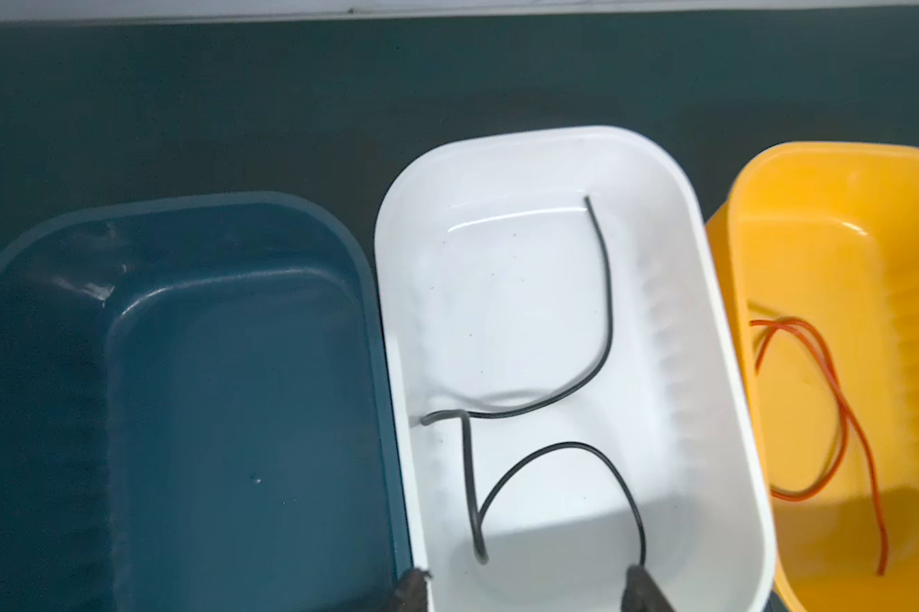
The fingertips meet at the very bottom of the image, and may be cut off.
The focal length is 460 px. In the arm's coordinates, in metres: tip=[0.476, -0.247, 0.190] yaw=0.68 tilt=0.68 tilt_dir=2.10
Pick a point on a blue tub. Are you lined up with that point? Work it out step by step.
Blue tub: pixel (185, 556)
Spot straight below the gripper: (478, 500)
Error right in the picture ≈ -0.152 m
Error up in the picture ≈ -0.024 m
Picture right, in the arm's axes = (cos(yaw), sin(yaw)) = (cos(0.68), sin(0.68)) = (0.778, 0.629)
Picture up, in the arm's axes = (-sin(yaw), cos(yaw)) = (-0.629, 0.778)
Move = error right * picture right + error up * picture up = -0.152 * (0.778, 0.629) + (-0.024) * (-0.629, 0.778) = (-0.103, -0.114) m
New position = tip + move = (0.476, -0.247) + (-0.103, -0.114) = (0.373, -0.361) m
Distance to move = sqrt((-0.103)^2 + (-0.114)^2) = 0.154 m
Lined up (within 0.02 m)? 0.154 >= 0.02, so no
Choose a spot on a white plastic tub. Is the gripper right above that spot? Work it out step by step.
White plastic tub: pixel (486, 245)
Spot straight below the gripper: (478, 500)
Error right in the picture ≈ 0.002 m
Error up in the picture ≈ 0.141 m
Picture right, in the arm's axes = (cos(yaw), sin(yaw)) = (cos(0.68), sin(0.68)) = (0.778, 0.629)
Picture up, in the arm's axes = (-sin(yaw), cos(yaw)) = (-0.629, 0.778)
Move = error right * picture right + error up * picture up = 0.002 * (0.778, 0.629) + 0.141 * (-0.629, 0.778) = (-0.087, 0.111) m
New position = tip + move = (0.476, -0.247) + (-0.087, 0.111) = (0.389, -0.136) m
Distance to move = sqrt((-0.087)^2 + 0.111^2) = 0.141 m
Lined up (within 0.02 m)? 0.141 >= 0.02, so no
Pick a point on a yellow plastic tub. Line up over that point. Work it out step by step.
Yellow plastic tub: pixel (852, 234)
Spot straight below the gripper: (478, 500)
Error right in the picture ≈ 0.255 m
Error up in the picture ≈ 0.161 m
Picture right, in the arm's axes = (cos(yaw), sin(yaw)) = (cos(0.68), sin(0.68)) = (0.778, 0.629)
Picture up, in the arm's axes = (-sin(yaw), cos(yaw)) = (-0.629, 0.778)
Move = error right * picture right + error up * picture up = 0.255 * (0.778, 0.629) + 0.161 * (-0.629, 0.778) = (0.097, 0.286) m
New position = tip + move = (0.476, -0.247) + (0.097, 0.286) = (0.573, 0.039) m
Distance to move = sqrt(0.097^2 + 0.286^2) = 0.302 m
Lined up already (within 0.02 m)? 0.302 >= 0.02, so no
